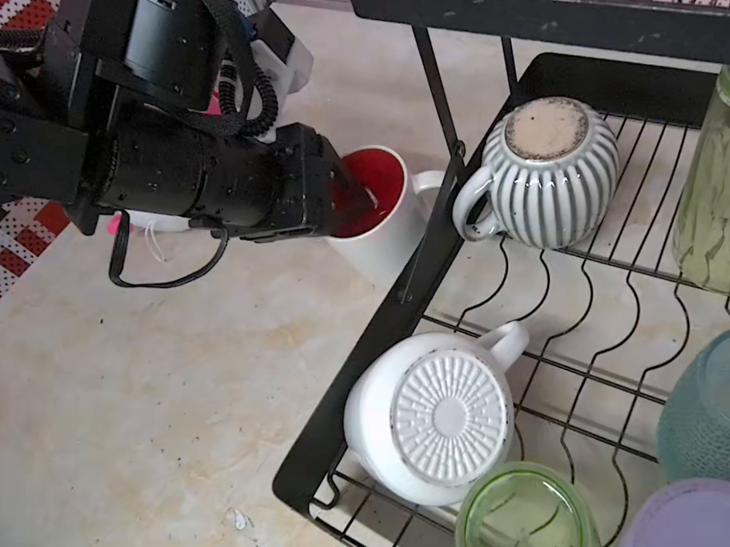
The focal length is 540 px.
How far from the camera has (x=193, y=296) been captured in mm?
570

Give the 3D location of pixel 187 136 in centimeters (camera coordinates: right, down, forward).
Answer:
(-9.9, -7.2, 35.2)

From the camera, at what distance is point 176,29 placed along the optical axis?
1.036ft

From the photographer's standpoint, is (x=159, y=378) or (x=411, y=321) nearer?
(x=411, y=321)

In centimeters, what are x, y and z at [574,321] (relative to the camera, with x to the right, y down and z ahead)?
(15.8, 3.3, 38.0)

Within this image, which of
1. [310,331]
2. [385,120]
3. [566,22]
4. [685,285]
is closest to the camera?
[566,22]

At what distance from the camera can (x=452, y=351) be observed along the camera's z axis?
306 mm

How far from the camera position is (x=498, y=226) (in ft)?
1.395

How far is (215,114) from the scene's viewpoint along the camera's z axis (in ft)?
1.204

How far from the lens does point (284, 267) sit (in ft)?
1.800

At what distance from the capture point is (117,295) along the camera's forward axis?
613mm

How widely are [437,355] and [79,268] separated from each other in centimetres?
49.8

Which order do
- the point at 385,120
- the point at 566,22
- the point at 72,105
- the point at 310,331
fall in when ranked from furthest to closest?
1. the point at 385,120
2. the point at 310,331
3. the point at 72,105
4. the point at 566,22

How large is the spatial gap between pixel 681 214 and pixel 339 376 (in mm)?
263

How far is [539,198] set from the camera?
0.370 m

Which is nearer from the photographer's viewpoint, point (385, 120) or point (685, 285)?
point (685, 285)

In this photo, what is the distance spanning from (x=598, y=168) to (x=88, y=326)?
1.667 ft

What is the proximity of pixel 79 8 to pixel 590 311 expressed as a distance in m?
0.342

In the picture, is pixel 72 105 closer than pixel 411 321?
Yes

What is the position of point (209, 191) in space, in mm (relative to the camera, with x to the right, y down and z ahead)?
(-91, -45, 365)

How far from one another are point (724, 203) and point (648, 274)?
0.283 ft

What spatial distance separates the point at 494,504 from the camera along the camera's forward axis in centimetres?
23.9

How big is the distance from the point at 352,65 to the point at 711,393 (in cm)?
58.3
